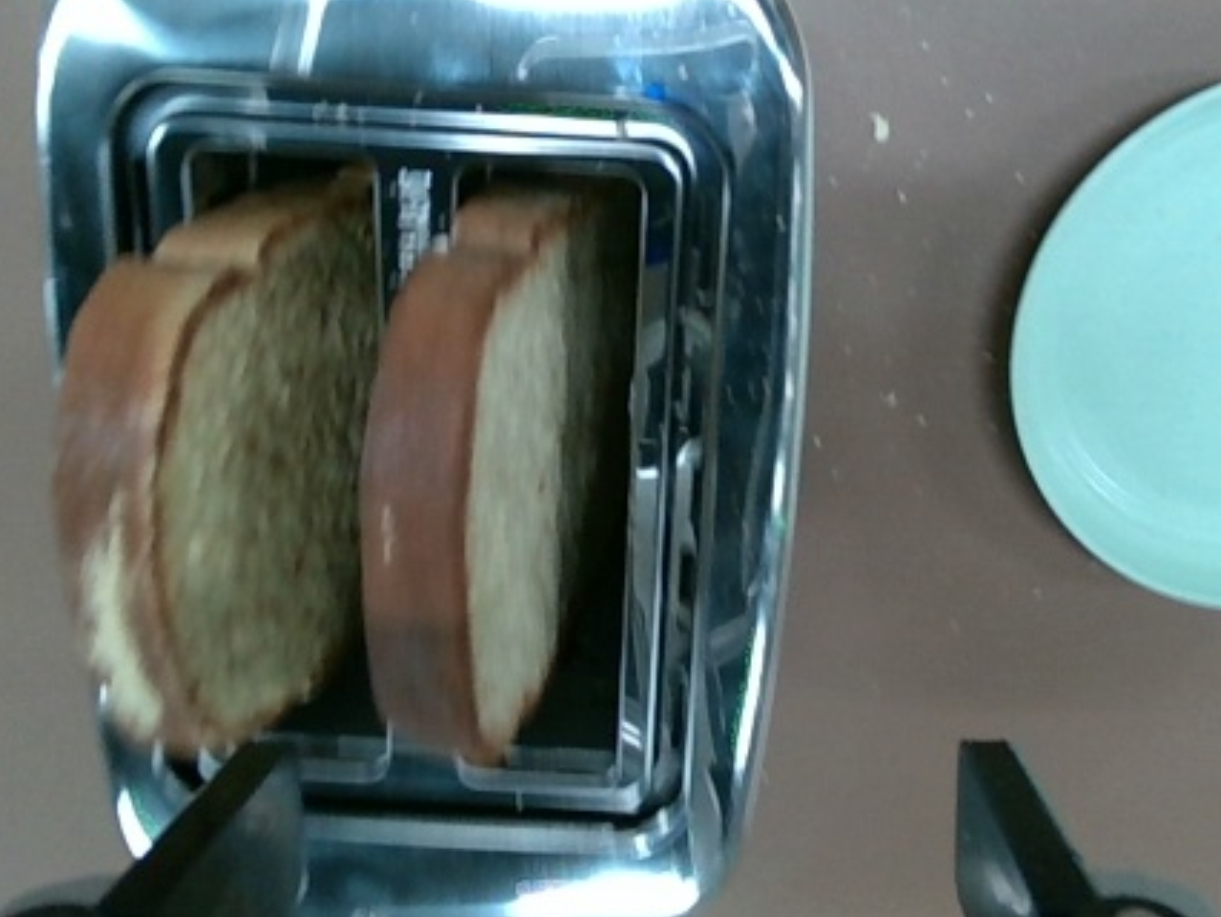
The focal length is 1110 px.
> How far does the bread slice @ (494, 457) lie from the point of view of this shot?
19.3cm
